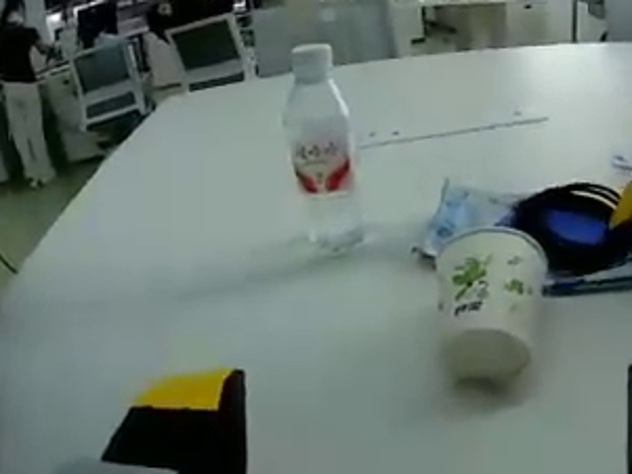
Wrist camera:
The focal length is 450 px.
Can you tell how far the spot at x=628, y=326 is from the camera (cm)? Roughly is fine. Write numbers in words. Twenty-four centimetres.
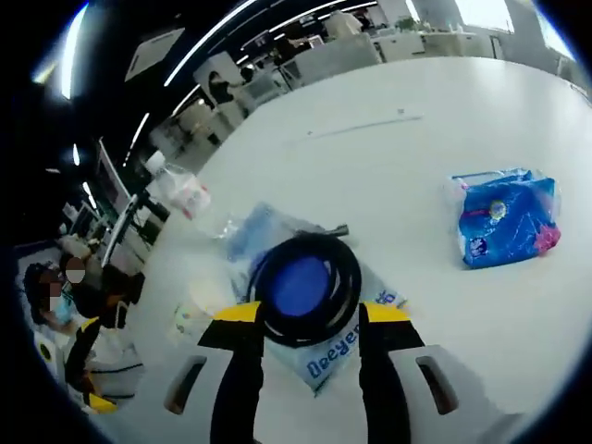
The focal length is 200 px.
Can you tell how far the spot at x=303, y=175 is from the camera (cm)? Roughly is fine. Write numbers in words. Thirty-one centimetres.
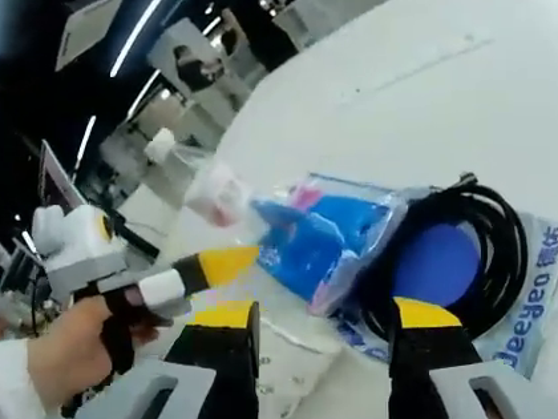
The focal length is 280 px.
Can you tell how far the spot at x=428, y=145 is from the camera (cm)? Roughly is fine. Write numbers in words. Twenty-four centimetres.
